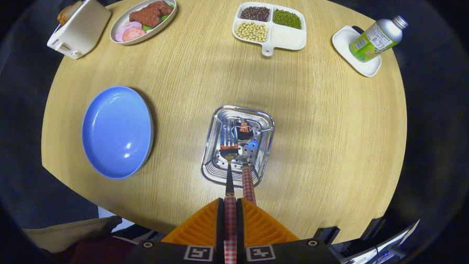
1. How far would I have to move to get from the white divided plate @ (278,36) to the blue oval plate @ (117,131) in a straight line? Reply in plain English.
I get 38.4 centimeters.
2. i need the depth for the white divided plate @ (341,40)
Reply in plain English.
The camera is 26.7 centimeters from the white divided plate @ (341,40).
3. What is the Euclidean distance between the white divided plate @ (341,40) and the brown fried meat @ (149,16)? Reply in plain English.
They're about 45.0 centimeters apart.
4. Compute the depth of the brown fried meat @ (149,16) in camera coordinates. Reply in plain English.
Around 28.7 centimeters.
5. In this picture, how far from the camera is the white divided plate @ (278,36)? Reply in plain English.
About 27.3 centimeters from the camera.
